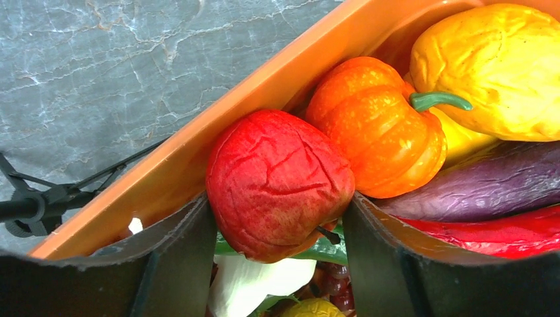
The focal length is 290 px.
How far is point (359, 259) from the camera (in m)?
0.11
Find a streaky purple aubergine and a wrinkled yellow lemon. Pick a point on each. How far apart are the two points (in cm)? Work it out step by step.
Streaky purple aubergine: pixel (502, 183), depth: about 15.4 cm
Wrinkled yellow lemon: pixel (485, 57), depth: about 13.4 cm
Gap across the image: about 6.6 cm
Depth gap = 15.4 - 13.4 = 2.0 cm
Straight-line distance = sqrt(gap across the image^2 + depth gap^2) = sqrt(6.6^2 + 2.0^2) = 6.9 cm
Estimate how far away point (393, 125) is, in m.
0.13
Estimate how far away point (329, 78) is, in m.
0.15
